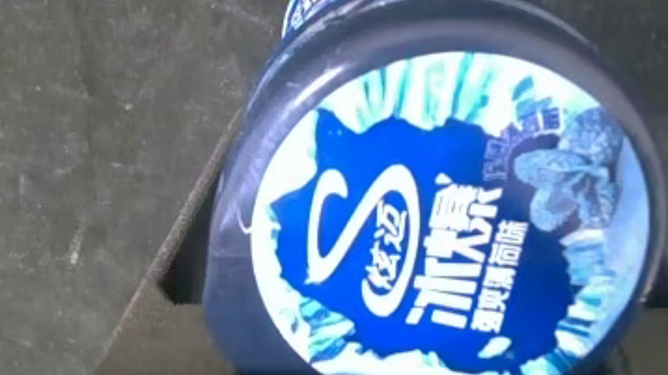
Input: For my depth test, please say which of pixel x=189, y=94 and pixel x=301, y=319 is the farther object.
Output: Pixel x=189, y=94 is further.
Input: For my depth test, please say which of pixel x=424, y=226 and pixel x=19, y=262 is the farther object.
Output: Pixel x=19, y=262 is further.
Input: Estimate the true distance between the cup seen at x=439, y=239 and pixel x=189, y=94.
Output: approx 0.089 m
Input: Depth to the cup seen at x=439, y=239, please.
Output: Around 0.066 m.
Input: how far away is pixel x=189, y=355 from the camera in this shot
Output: About 0.077 m from the camera.
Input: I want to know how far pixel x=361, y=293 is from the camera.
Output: 0.068 m or so.
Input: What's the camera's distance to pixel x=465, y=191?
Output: Depth: 0.064 m.
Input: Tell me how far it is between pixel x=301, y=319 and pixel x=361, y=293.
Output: approx 0.008 m
